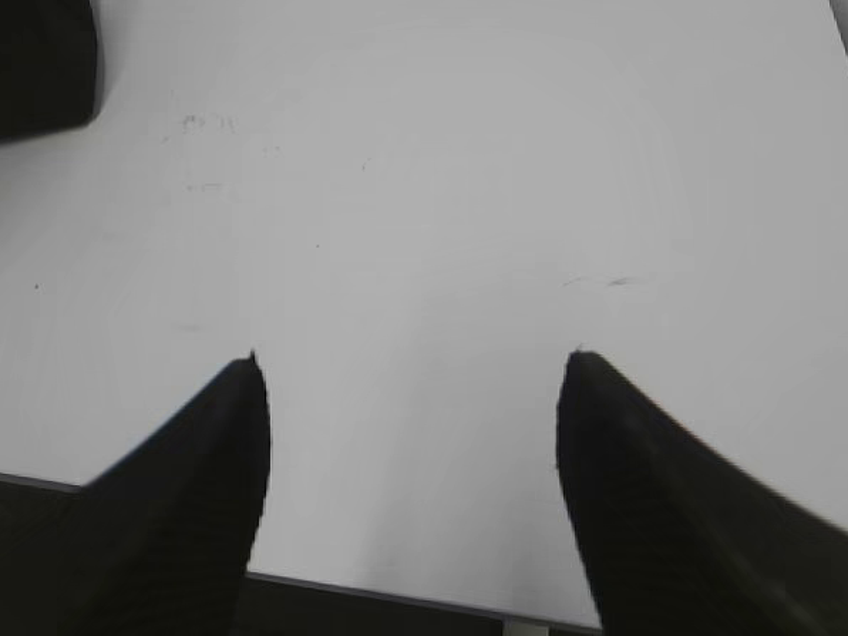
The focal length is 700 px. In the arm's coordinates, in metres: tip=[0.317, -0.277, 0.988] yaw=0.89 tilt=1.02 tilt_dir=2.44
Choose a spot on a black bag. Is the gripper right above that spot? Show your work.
Black bag: at (33, 44)
Spot straight below the gripper: (397, 609)
Gap right in the image ≈ -0.207 m
Gap up in the image ≈ 0.285 m
Image right, in the arm's axes = (cos(yaw), sin(yaw)) = (cos(0.89), sin(0.89)) = (0.629, 0.777)
Image up, in the arm's axes = (-sin(yaw), cos(yaw)) = (-0.777, 0.629)
Move = gap right × image right + gap up × image up = -0.207 × (0.629, 0.777) + 0.285 × (-0.777, 0.629) = (-0.352, 0.018) m
Target = tip + move = (0.317, -0.277) + (-0.352, 0.018) = (-0.035, -0.259) m
Length of the move = √((-0.352)² + 0.018²) = 0.352 m
Lined up (within 0.02 m)? 0.352 ≥ 0.02, so no
